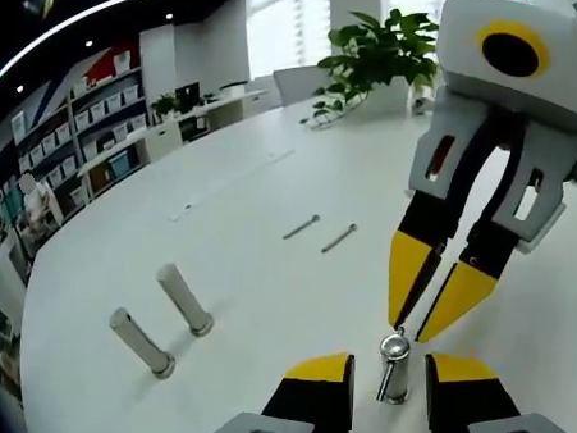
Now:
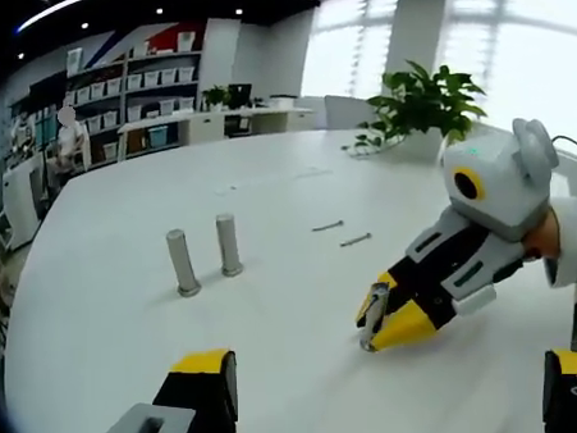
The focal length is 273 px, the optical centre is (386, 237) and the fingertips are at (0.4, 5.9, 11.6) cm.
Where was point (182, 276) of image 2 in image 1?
[147, 357]
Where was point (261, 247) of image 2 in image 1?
[229, 281]
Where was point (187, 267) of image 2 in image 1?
[148, 345]
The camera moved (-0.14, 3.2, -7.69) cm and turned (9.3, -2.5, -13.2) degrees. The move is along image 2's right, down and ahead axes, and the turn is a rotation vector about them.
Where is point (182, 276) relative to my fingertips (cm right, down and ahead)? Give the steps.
In image 1: (147, 357)
Lens distortion: too large to triangulate
Depth by eye: about 20.2 cm
Right of the camera: about -19.2 cm
Down from the camera: about 3.7 cm
Offset = (right, down, depth) - fingertips = (-19.2, 3.7, 20.2) - (0.4, 5.9, 11.6) = (-19.6, -2.2, 8.6) cm
Between the fingers? no
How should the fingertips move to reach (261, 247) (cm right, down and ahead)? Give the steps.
In image 1: (229, 281)
Lens distortion: large, but it has little effect on this depth
Without the rotation = (229, 281) rotated by (-9.3, 2.5, 13.2) degrees = (229, 289)
Parallax in y = 289 - 247 = 42 px
Pixels from centre = 289 - 237 = 52 px
Depth = (focal length * move down - pixels from centre * move ahead) / parallax = (273 * 3.2 - 52 * (-7.69)) / 42 = (873.6 - (-399.88)) / 42 = 1273.48 / 42 = 30.3 cm
Right of the camera: about -14.9 cm
Down from the camera: about 1.3 cm
Offset = (right, down, depth) - fingertips = (-14.9, 1.3, 30.3) - (0.4, 5.9, 11.6) = (-15.3, -4.6, 18.7) cm
Between the fingers? no
